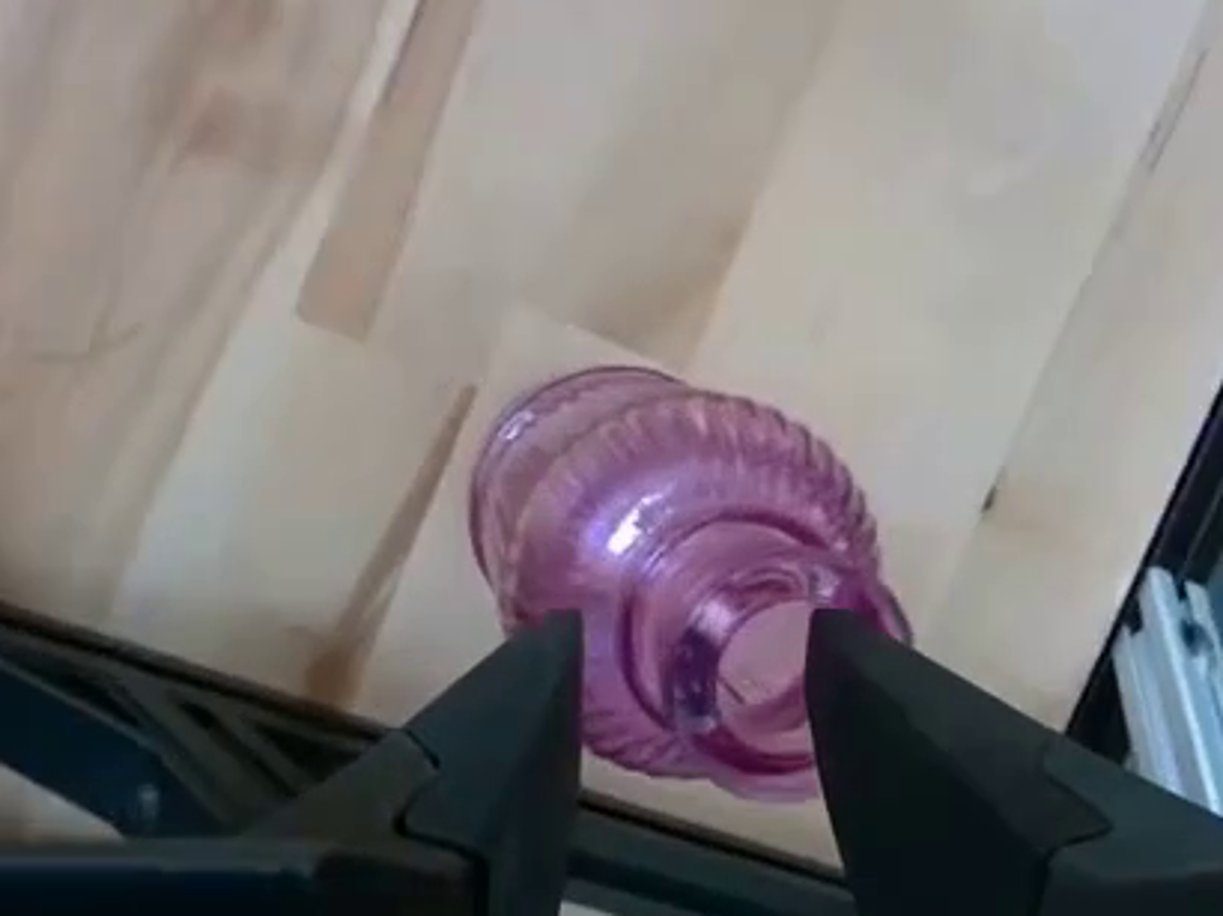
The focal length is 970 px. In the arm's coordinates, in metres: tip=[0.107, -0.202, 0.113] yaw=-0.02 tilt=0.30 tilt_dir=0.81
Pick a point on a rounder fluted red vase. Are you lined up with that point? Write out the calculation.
Rounder fluted red vase: at (669, 520)
Going straight down, the gripper lands at: (688, 632)
Gap right in the picture ≈ 0.002 m
Gap up in the picture ≈ 0.011 m
Picture right, in the arm's axes = (cos(yaw), sin(yaw)) = (cos(-0.02), sin(-0.02)) = (1.000, -0.020)
Picture up, in the arm's axes = (-sin(yaw), cos(yaw)) = (0.020, 1.000)
Move = gap right × picture right + gap up × picture up = 0.002 × (1.000, -0.020) + 0.011 × (0.020, 1.000) = (0.002, 0.011) m
New position = tip + move = (0.107, -0.202) + (0.002, 0.011) = (0.109, -0.191) m
Length of the move = √(0.002² + 0.011²) = 0.011 m
Lined up (within 0.02 m)? 0.011 < 0.02, so yes
